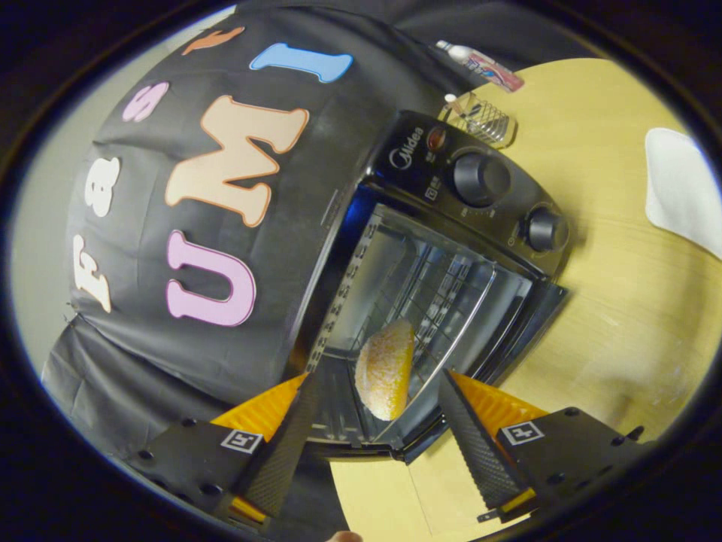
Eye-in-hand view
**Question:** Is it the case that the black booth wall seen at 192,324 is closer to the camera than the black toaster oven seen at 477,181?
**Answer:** no

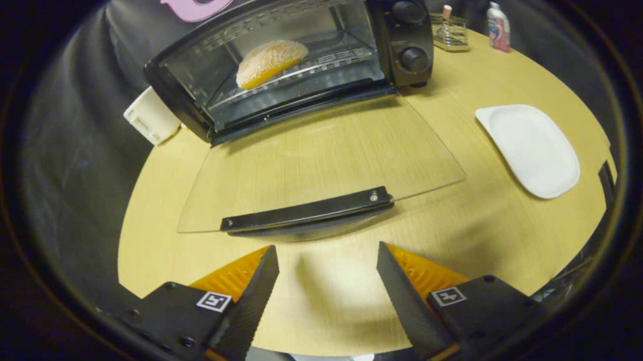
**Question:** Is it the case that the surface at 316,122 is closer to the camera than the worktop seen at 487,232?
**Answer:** no

